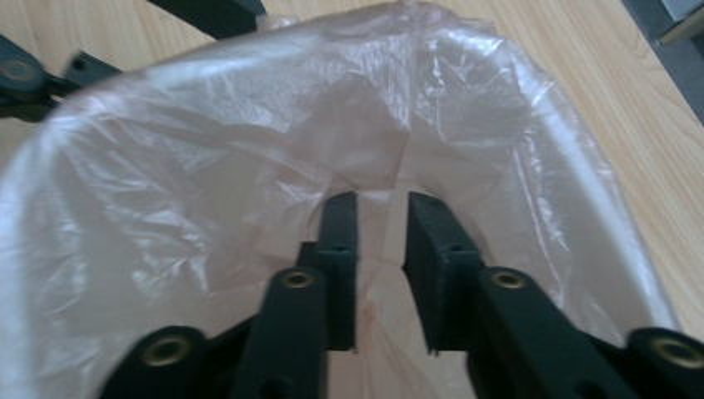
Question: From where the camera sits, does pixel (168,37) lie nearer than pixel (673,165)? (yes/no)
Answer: yes

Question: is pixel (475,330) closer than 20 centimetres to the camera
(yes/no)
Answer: yes

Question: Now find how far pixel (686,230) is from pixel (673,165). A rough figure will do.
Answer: 5 centimetres

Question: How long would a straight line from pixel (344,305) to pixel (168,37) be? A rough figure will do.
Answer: 26 centimetres

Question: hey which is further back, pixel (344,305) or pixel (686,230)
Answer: pixel (686,230)

